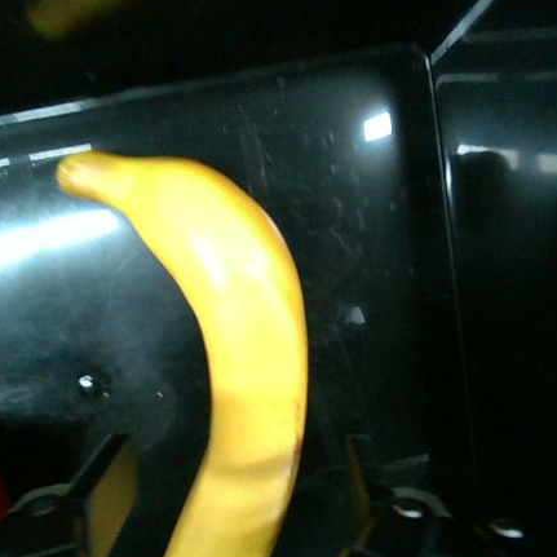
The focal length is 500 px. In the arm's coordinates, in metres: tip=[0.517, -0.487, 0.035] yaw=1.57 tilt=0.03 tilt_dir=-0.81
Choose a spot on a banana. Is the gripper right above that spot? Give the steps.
Banana: at (224, 252)
Where the gripper would land: (239, 474)
Offset right in the image ≈ -0.002 m
Offset up in the image ≈ 0.073 m
Image right, in the arm's axes = (cos(yaw), sin(yaw)) = (cos(1.57), sin(1.57)) = (0.001, 1.000)
Image up, in the arm's axes = (-sin(yaw), cos(yaw)) = (-1.000, 0.001)
Move = offset right × image right + offset up × image up = -0.002 × (0.001, 1.000) + 0.073 × (-1.000, 0.001) = (-0.073, -0.002) m
Target = tip + move = (0.517, -0.487) + (-0.073, -0.002) = (0.444, -0.489) m
Distance to move = √((-0.073)² + (-0.002)²) = 0.073 m
Lined up (within 0.02 m)? 0.073 ≥ 0.02, so no
